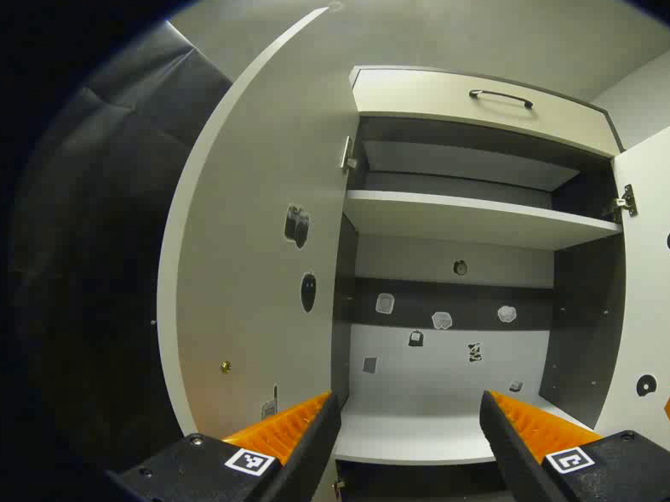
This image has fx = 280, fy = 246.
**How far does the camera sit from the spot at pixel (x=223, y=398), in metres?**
0.126 metres

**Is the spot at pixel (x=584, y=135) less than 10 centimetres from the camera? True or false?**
false

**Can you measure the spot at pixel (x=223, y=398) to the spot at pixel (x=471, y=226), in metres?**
0.453 metres

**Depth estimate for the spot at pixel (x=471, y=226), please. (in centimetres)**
43.0 centimetres

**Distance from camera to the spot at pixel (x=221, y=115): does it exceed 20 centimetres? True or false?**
false

